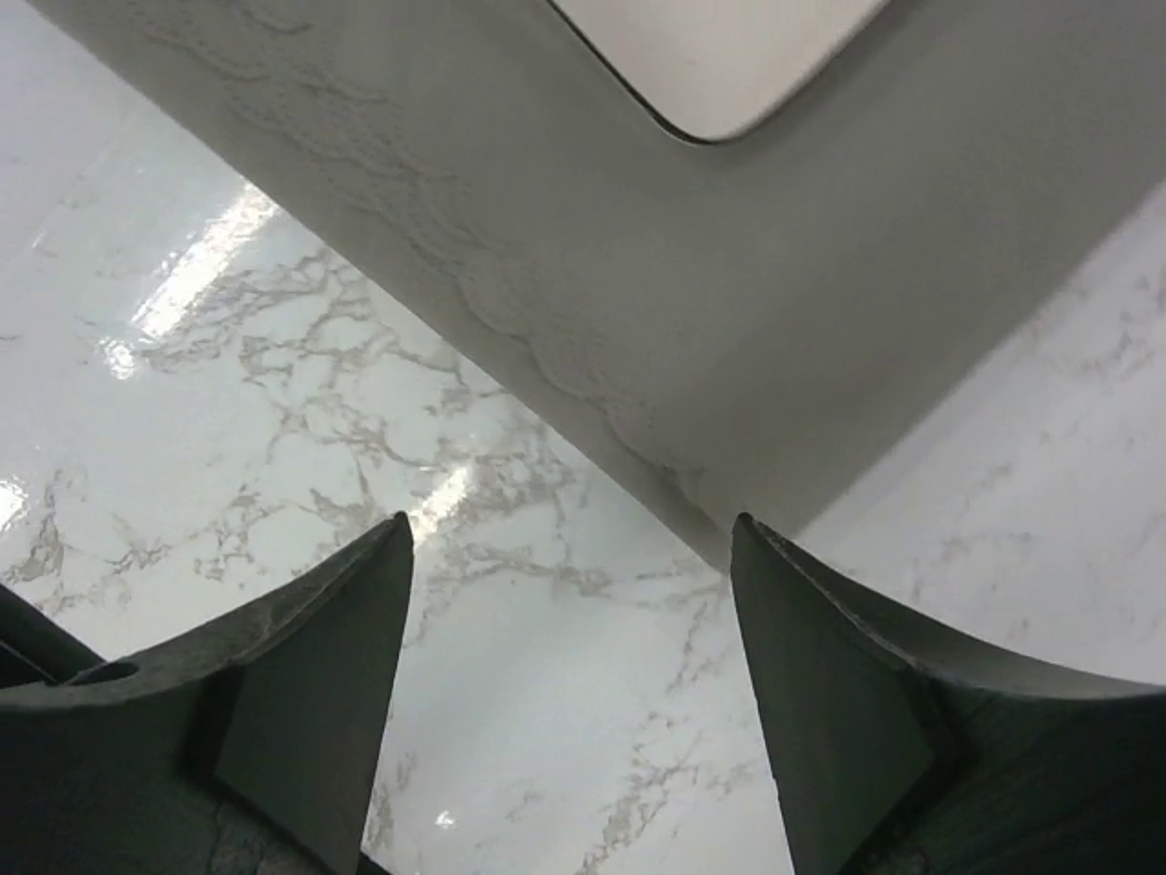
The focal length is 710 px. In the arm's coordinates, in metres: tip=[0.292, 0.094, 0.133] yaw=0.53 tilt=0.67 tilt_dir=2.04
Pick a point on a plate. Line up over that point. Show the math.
Plate: pixel (729, 55)
Going straight down, the gripper lands at: (560, 438)
Gap right in the picture ~ 0.053 m
Gap up in the picture ~ 0.123 m
Picture right, in the arm's axes = (cos(yaw), sin(yaw)) = (cos(0.53), sin(0.53)) = (0.863, 0.506)
Picture up, in the arm's axes = (-sin(yaw), cos(yaw)) = (-0.506, 0.863)
Move = gap right * picture right + gap up * picture up = 0.053 * (0.863, 0.506) + 0.123 * (-0.506, 0.863) = (-0.016, 0.133) m
Target = tip + move = (0.292, 0.094) + (-0.016, 0.133) = (0.276, 0.227) m
Length of the move = sqrt((-0.016)**2 + 0.133**2) = 0.134 m
Lined up before moving (within 0.02 m)? 0.134 >= 0.02, so no
